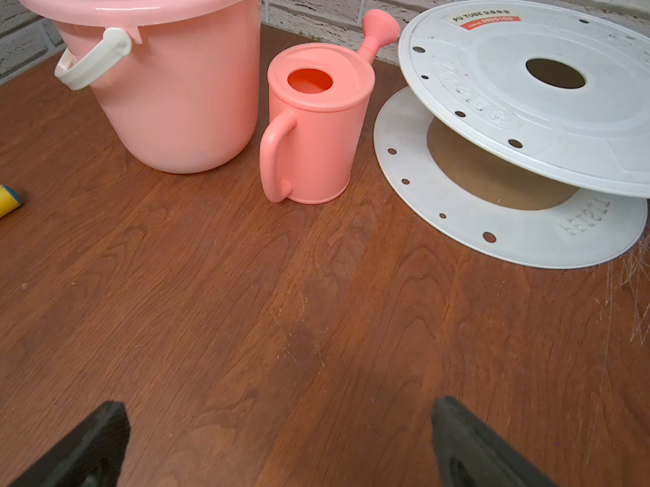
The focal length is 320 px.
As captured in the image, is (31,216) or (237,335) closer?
(237,335)

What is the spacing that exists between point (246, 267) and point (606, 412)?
0.308 m

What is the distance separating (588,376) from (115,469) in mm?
342

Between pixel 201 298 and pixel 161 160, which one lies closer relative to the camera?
pixel 201 298

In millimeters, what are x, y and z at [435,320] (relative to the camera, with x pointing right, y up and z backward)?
(95, -64, -297)

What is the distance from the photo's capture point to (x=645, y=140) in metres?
0.295

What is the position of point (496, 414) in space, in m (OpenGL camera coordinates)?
(0.128, -0.122, -0.264)

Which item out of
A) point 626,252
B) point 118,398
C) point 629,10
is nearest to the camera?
point 118,398

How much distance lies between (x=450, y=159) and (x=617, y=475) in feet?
0.909

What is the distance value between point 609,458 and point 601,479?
0.055 ft

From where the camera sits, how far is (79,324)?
0.254 m

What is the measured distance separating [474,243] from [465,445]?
289 millimetres

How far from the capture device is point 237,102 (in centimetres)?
30.8

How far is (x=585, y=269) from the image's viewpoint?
1.133ft

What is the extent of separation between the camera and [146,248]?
0.983 feet

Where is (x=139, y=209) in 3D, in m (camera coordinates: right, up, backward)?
(-0.205, 0.035, -0.323)

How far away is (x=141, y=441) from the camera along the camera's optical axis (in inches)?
8.61

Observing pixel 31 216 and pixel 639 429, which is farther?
pixel 31 216

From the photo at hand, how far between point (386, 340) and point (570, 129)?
22.5 cm

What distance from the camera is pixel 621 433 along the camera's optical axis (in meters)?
0.270

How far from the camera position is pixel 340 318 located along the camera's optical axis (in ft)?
0.945

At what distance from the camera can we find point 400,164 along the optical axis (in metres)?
0.393

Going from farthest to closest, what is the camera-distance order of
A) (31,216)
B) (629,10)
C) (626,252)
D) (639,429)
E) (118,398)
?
(629,10) → (626,252) → (31,216) → (639,429) → (118,398)
